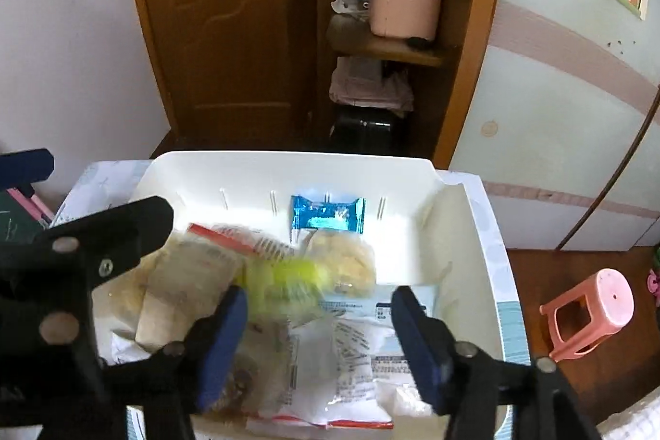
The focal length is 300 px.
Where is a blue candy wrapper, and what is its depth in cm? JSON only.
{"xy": [328, 213], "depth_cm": 29.9}
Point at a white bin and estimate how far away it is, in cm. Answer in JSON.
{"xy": [467, 230], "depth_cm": 22.8}
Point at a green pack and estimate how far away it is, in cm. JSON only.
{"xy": [287, 278], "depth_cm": 21.2}
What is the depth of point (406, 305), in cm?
9.5
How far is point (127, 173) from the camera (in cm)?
39.3
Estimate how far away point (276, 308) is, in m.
0.20
